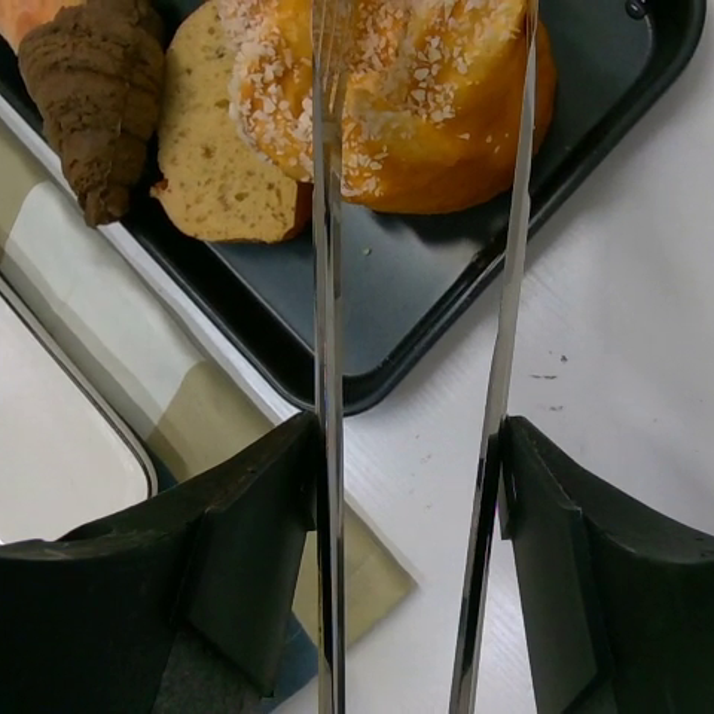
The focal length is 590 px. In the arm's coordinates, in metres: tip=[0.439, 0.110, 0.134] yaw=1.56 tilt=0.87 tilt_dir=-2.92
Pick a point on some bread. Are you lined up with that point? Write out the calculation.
Bread: at (219, 194)
Where the gripper would land if lowered vertically: (488, 388)
Error right in the image ≈ -0.122 m
Error up in the image ≈ 0.088 m
Image right, in the arm's axes = (cos(yaw), sin(yaw)) = (cos(1.56), sin(1.56)) = (0.011, 1.000)
Image up, in the arm's axes = (-sin(yaw), cos(yaw)) = (-1.000, 0.011)
Move = error right × image right + error up × image up = -0.122 × (0.011, 1.000) + 0.088 × (-1.000, 0.011) = (-0.089, -0.121) m
Target = tip + move = (0.439, 0.110) + (-0.089, -0.121) = (0.350, -0.011) m
Length of the move = √((-0.089)² + (-0.121)²) = 0.150 m
Lined up (within 0.02 m)? 0.150 ≥ 0.02, so no
